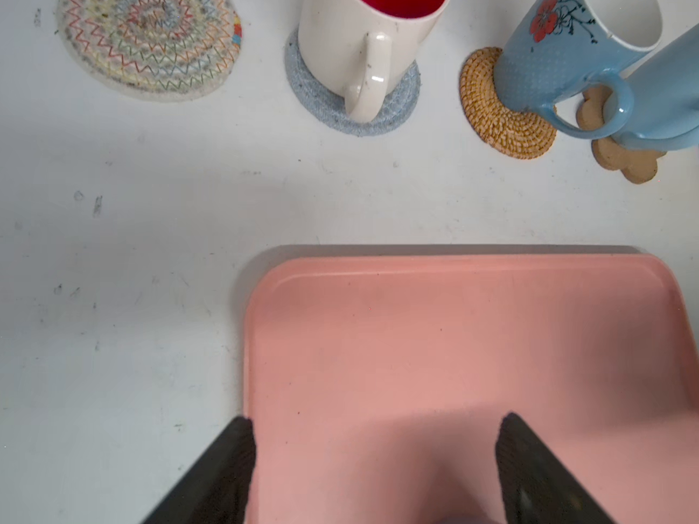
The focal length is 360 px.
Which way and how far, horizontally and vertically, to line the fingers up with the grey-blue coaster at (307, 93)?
0.047 m left and 0.049 m up, then it's aligned.

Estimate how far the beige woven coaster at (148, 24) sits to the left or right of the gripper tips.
My estimate is 0.145 m left.

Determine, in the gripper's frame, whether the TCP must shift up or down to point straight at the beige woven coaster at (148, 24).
To aim directly at the beige woven coaster at (148, 24), the end effector must shift, in its own frame, up.

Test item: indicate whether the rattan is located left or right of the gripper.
Right.

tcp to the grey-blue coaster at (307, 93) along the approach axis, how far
Roughly 0.211 m.

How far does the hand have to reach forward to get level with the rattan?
Around 0.267 m forward.

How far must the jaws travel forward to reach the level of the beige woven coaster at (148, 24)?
Around 0.201 m forward.

